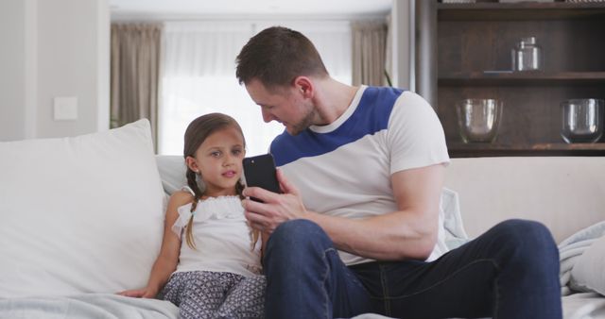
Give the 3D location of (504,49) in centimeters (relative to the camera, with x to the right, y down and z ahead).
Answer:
(89, -49, 335)

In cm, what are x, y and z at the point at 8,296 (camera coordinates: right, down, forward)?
(-60, 28, 156)

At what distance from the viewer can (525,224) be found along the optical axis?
4.09 feet

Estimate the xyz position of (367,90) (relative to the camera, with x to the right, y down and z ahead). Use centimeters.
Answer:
(14, -15, 168)

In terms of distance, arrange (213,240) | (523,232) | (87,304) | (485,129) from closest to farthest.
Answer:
1. (523,232)
2. (87,304)
3. (213,240)
4. (485,129)

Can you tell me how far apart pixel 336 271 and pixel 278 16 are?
7.40m

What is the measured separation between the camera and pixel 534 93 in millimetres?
3346

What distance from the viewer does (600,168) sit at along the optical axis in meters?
2.12

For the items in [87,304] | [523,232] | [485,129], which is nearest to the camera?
[523,232]

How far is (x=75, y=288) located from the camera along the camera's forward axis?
5.40 feet

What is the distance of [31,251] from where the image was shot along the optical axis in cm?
163

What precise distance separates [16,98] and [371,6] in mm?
5507

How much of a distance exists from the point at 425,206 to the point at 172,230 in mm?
642

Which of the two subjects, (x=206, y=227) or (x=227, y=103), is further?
(x=227, y=103)

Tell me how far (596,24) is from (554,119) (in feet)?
1.52

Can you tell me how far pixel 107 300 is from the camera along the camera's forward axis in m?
1.52

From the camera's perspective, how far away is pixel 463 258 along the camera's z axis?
136cm

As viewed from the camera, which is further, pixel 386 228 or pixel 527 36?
pixel 527 36

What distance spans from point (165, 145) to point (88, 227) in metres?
7.07

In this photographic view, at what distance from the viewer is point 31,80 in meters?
3.21

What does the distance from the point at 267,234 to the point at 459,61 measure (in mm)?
2077

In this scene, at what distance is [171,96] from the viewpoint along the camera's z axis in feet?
28.8

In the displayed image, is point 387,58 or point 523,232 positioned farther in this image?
point 387,58
